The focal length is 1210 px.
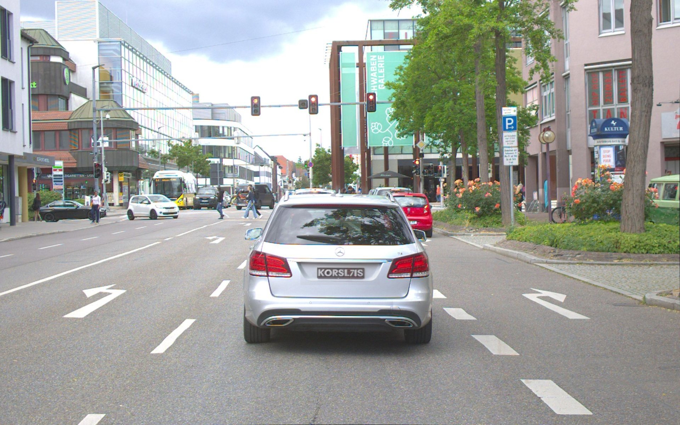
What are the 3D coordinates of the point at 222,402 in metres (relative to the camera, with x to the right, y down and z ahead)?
(-0.84, 1.40, 8.82)

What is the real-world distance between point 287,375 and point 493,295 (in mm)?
8477

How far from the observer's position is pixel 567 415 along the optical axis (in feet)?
27.1

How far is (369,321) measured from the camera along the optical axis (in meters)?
10.7

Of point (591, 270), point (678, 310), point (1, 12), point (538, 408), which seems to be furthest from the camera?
point (1, 12)

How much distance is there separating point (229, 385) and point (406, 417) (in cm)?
187

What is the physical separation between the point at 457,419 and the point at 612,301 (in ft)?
31.8

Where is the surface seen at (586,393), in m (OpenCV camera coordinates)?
(1.88, 1.40, 9.20)

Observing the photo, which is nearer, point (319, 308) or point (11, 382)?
point (11, 382)

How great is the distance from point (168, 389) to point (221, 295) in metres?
8.05

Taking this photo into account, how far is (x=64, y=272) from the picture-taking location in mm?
22179

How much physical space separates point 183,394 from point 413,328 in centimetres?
250

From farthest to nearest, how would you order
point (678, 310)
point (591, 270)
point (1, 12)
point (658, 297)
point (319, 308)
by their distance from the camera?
point (1, 12)
point (591, 270)
point (658, 297)
point (678, 310)
point (319, 308)

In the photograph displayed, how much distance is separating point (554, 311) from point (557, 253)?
10.5 metres

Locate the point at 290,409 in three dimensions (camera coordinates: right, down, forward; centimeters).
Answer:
(-33, 140, 847)

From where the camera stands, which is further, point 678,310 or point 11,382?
point 678,310

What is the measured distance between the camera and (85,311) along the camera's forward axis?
15.0m

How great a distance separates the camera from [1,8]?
173ft

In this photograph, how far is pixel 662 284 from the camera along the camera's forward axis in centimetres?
1957

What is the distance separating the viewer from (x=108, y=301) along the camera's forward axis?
1634 centimetres

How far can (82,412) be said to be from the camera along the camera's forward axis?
27.8 ft

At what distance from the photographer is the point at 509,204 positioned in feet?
143
